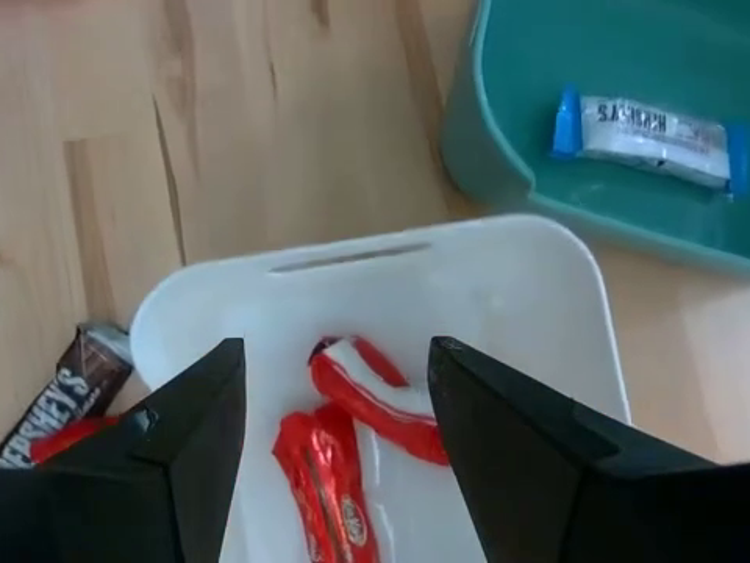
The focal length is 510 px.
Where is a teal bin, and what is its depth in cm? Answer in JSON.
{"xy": [510, 174], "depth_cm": 16.2}
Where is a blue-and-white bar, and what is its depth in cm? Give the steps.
Location: (650, 132)
Endpoints: (555, 119), (748, 164)
Apparent size = √((748 - 555)² + (164 - 119)²) = 198 px
Actual size ≈ 9.0 cm
Depth = focal length · actual size / apparent size = 510 · 9.0 / 198 = 23.2 cm
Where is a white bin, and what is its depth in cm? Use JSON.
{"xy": [541, 315], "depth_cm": 17.5}
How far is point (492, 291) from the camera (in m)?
0.21
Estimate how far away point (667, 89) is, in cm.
23.6
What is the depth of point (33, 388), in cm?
21.6
